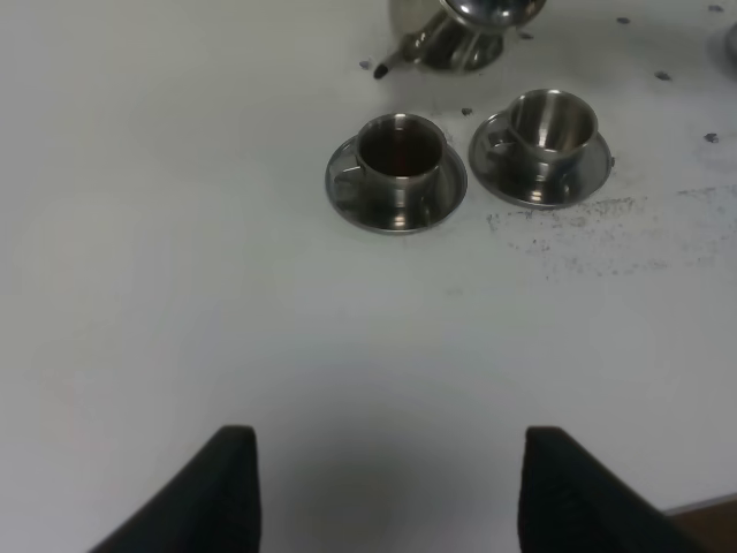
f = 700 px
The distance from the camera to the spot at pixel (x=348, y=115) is 51.4 cm.
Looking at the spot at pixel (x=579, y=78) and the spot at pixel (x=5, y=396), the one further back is the spot at pixel (x=579, y=78).
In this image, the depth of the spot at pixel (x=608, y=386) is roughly 38.8 cm.
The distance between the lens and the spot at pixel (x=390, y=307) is 42.3 cm.
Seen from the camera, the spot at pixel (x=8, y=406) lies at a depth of 39.4 cm.
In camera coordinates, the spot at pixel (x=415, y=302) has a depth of 42.5 cm.
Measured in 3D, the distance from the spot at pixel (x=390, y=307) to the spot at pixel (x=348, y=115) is 16.7 cm.
